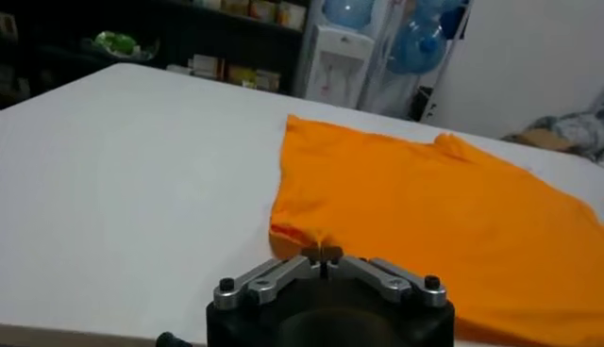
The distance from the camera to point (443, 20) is 165.2 cm.
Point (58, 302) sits 21.6 cm from the camera.
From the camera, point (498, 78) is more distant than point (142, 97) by 154.9 cm.
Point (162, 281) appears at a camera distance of 24.9 cm.
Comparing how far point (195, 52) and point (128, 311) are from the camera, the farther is point (195, 52).
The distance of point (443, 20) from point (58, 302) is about 193.9 cm.
